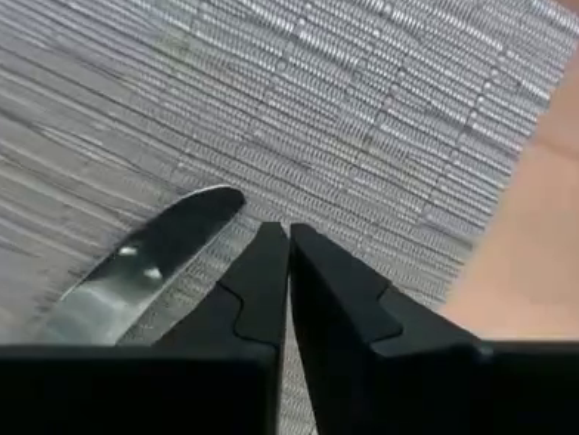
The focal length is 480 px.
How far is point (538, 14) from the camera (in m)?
0.13
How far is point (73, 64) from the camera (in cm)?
12.2
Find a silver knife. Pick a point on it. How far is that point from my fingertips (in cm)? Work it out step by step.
Where the fingertips would meet: pixel (301, 252), depth ≈ 10.9 cm
Silver knife: pixel (107, 301), depth ≈ 13.1 cm
Forward = object depth − fingertip depth = 13.1 − 10.9 = 2.2 cm
Right of the fingertips ≈ -5.1 cm
Down from the fingertips ≈ 1.7 cm
Straight-line distance = √(forward² + right² + down²) = √(2.2² + (-5.1)² + 1.7²) = 5.8 cm
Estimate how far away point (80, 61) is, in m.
0.12
